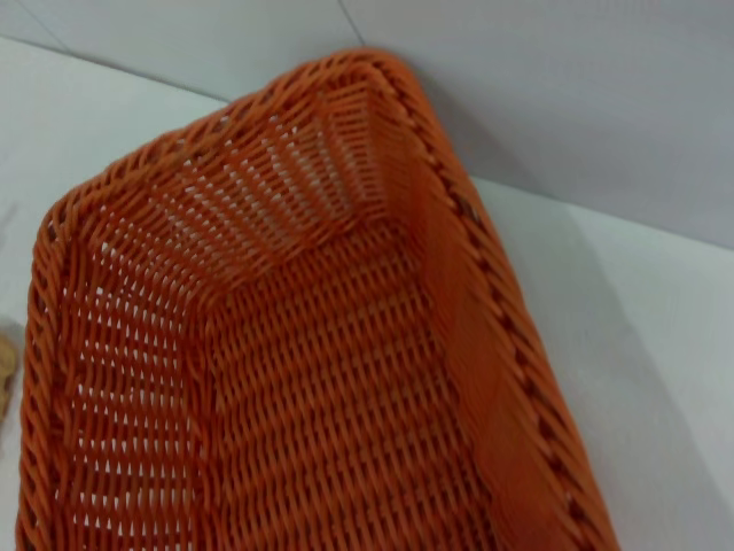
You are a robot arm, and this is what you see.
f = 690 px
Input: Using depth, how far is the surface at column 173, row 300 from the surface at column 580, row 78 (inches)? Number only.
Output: 9.2
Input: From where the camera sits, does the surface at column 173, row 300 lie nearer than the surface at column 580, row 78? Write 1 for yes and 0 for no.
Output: 0
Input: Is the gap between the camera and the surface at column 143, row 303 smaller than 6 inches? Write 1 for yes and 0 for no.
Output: 0
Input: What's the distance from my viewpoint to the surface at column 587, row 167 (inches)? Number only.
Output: 11.9
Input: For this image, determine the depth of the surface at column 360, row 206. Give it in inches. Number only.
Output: 14.3
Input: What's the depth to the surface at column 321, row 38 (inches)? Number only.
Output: 13.2
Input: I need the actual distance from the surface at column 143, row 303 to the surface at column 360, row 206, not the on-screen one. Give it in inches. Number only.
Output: 4.8
